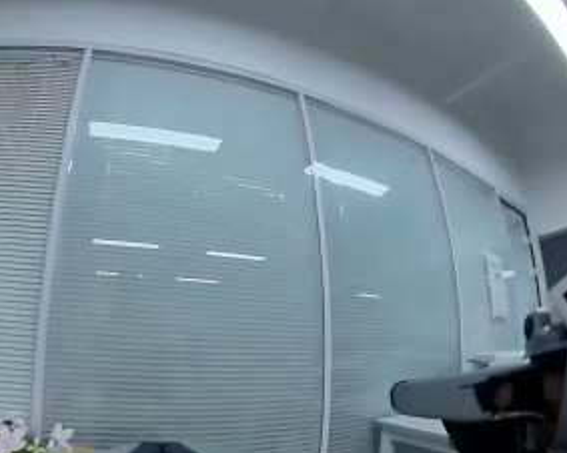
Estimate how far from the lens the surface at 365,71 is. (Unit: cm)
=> The camera is 225.9 centimetres from the surface at 365,71.
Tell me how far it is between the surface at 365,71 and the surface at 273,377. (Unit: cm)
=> Somewhere around 213.8 centimetres.
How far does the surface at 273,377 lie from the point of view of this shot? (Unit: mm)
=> 1068 millimetres or so.
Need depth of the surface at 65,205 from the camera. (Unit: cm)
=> Maybe 86.4 centimetres.
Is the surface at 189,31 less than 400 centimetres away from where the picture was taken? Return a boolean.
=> true
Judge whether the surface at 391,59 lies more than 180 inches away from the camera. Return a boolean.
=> false
